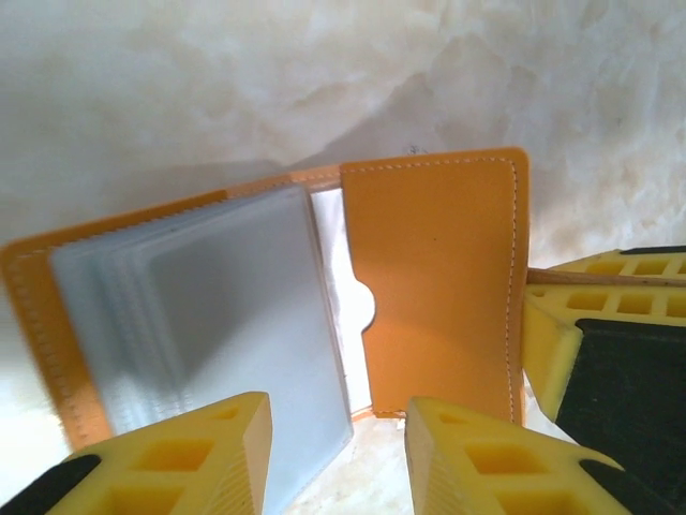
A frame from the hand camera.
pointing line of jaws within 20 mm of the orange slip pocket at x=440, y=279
No
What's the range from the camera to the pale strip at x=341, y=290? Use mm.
The depth is 159 mm.
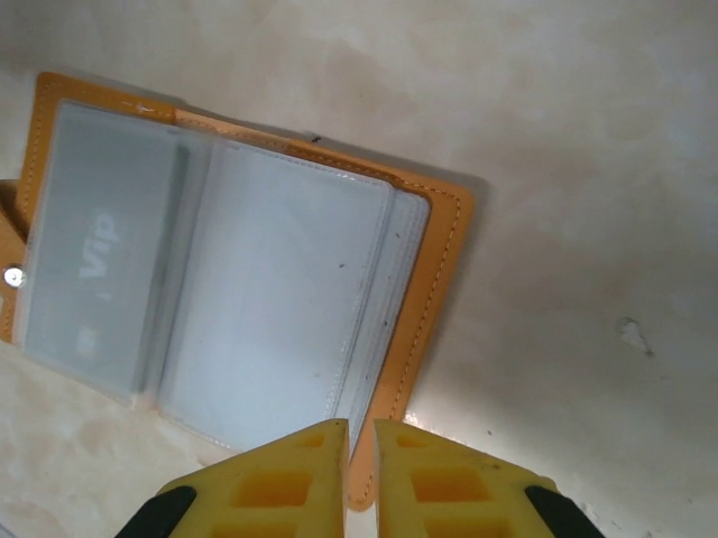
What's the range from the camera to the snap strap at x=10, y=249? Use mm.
The depth is 161 mm.
